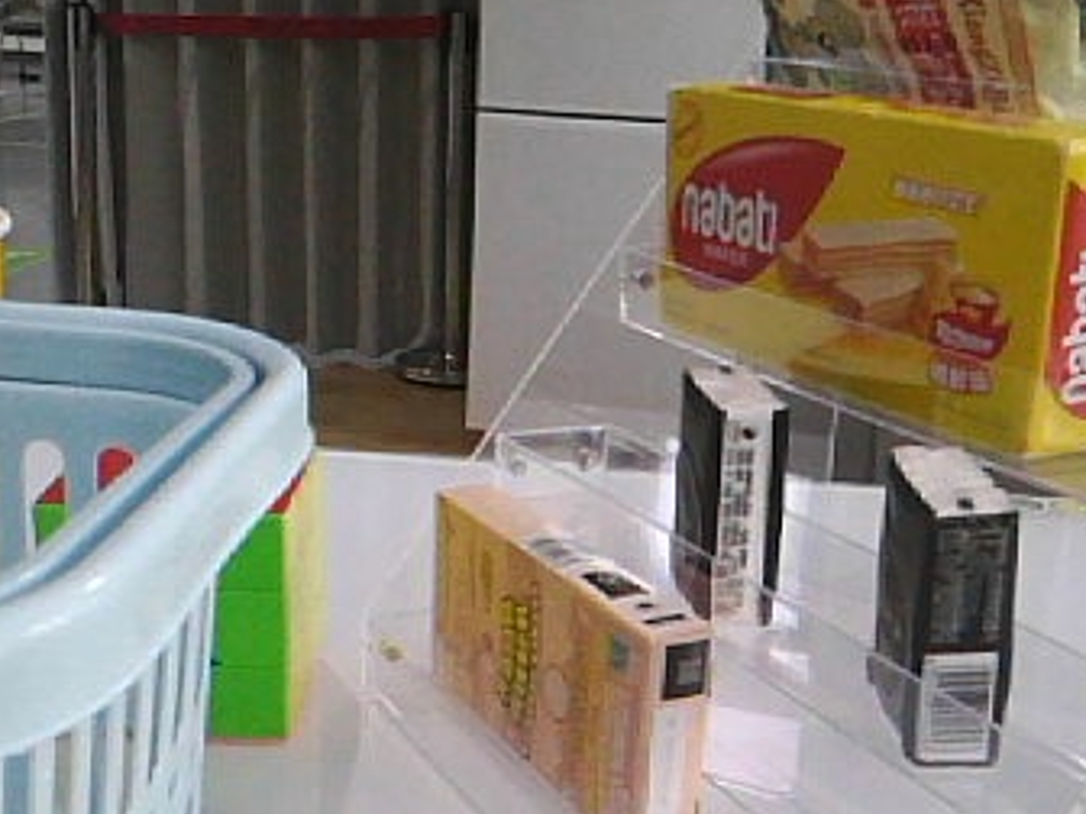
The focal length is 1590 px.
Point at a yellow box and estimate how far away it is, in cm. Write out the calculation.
Location: (938, 266)
Edges: (882, 410), (919, 112)
Size in pixels = √((919 - 882)² + (410 - 112)²) = 300 px
Real size ≈ 9.1 cm
Depth = focal length × real size / size in pixels = 1590 × 9.1 / 300 = 48.2 cm
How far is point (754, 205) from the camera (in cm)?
54.7
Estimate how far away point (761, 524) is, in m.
0.502
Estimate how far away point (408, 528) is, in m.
0.813
